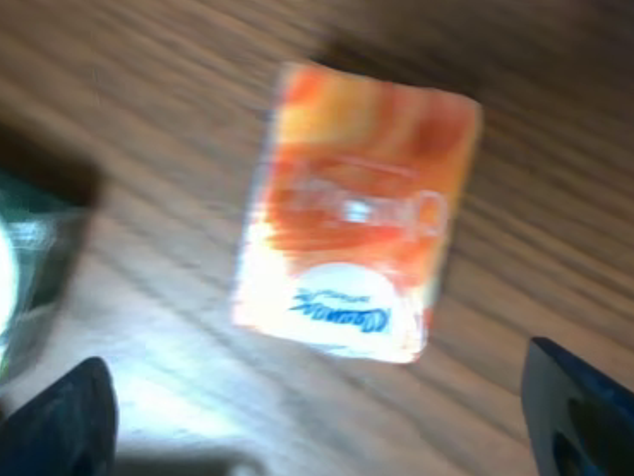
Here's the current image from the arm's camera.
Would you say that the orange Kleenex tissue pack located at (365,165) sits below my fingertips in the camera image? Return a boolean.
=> False
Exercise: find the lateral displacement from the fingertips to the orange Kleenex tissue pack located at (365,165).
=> 0.6 in right
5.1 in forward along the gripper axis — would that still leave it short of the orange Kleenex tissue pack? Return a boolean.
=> False
